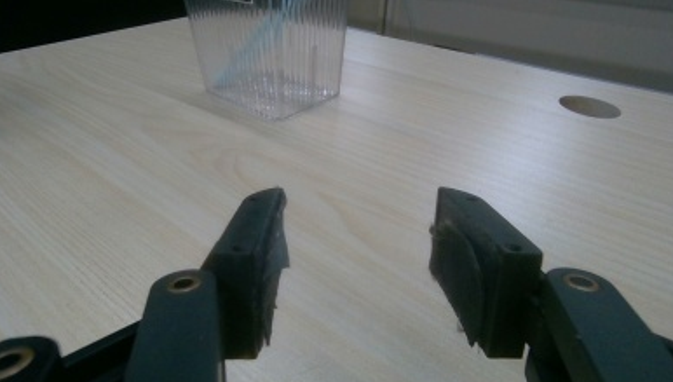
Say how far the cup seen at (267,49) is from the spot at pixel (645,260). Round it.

approximately 0.25 m

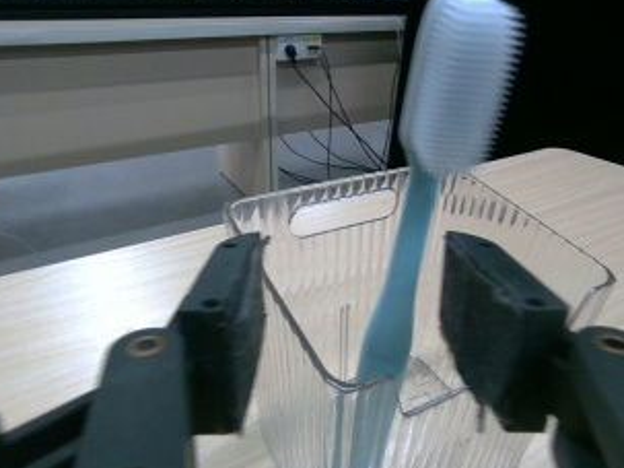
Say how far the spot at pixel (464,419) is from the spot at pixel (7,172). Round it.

approximately 1.58 m

